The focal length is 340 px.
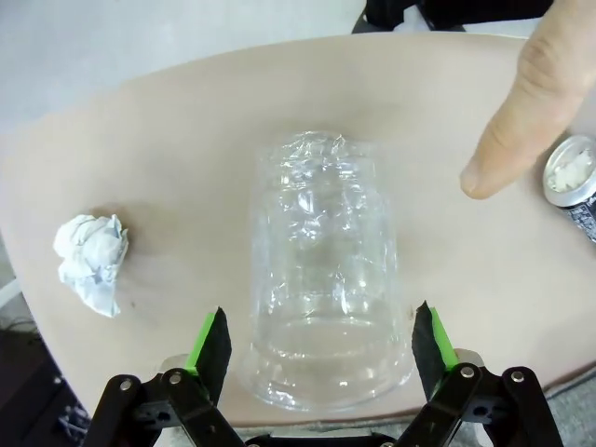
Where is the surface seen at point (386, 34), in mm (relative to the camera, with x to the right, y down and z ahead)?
(45, -102, 155)

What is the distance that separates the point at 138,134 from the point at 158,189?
0.117 feet

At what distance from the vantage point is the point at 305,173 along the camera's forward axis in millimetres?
181

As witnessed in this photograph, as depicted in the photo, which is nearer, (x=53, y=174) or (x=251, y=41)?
(x=53, y=174)

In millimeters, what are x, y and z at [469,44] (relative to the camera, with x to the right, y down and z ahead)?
(93, -103, 152)

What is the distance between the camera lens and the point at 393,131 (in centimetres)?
17.2

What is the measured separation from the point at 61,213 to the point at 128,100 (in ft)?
0.319

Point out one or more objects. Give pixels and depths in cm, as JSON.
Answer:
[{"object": "plastic bottle", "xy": [326, 280], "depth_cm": 19.6}, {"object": "paper wad", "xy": [89, 262], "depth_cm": 16.2}]

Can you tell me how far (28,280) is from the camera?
8.58 inches

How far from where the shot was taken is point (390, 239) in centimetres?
19.2

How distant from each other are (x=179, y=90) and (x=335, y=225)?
117 mm

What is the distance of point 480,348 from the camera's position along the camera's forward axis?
21.6 cm

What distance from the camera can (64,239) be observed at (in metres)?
0.164

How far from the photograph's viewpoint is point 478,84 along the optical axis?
0.160m

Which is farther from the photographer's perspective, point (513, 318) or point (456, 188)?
point (513, 318)

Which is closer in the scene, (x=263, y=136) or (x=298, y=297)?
(x=263, y=136)

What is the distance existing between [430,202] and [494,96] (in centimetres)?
7.4

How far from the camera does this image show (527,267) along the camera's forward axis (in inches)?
7.62
